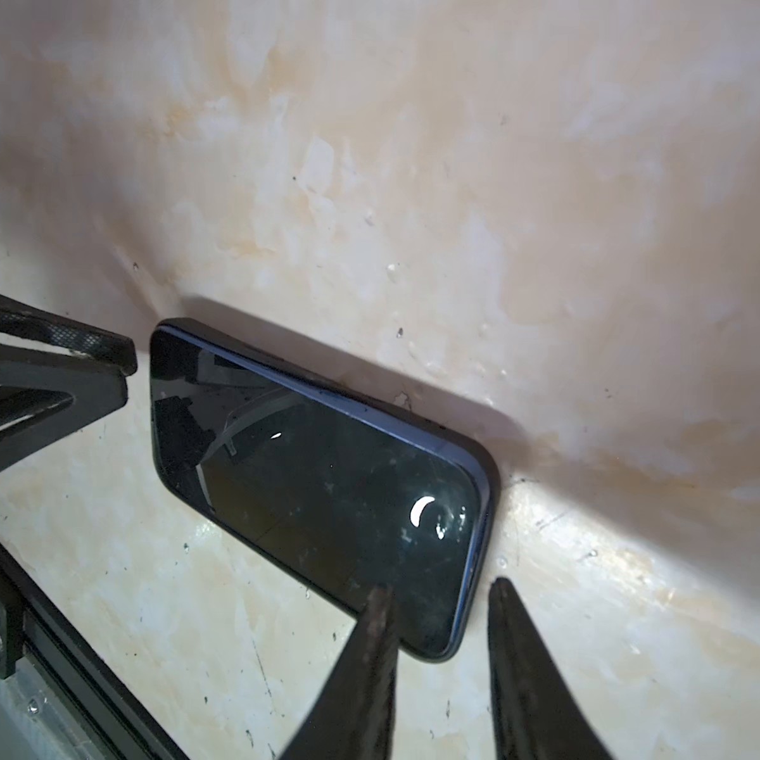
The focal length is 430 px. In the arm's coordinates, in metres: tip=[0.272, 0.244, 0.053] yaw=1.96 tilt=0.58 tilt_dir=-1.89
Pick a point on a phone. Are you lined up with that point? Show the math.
Phone: at (310, 480)
Spot straight below the gripper: (484, 535)
Offset right in the picture ≈ -0.065 m
Offset up in the picture ≈ 0.006 m
Picture right, in the arm's axes = (cos(yaw), sin(yaw)) = (cos(1.96), sin(1.96)) = (-0.379, 0.925)
Picture up, in the arm's axes = (-sin(yaw), cos(yaw)) = (-0.925, -0.379)
Move = offset right × picture right + offset up × picture up = -0.065 × (-0.379, 0.925) + 0.006 × (-0.925, -0.379) = (0.019, -0.062) m
Goal = tip + move = (0.272, 0.244) + (0.019, -0.062) = (0.291, 0.182) m
Distance to move = √(0.019² + (-0.062)²) = 0.065 m
Lined up (within 0.02 m)? 0.065 ≥ 0.02, so no
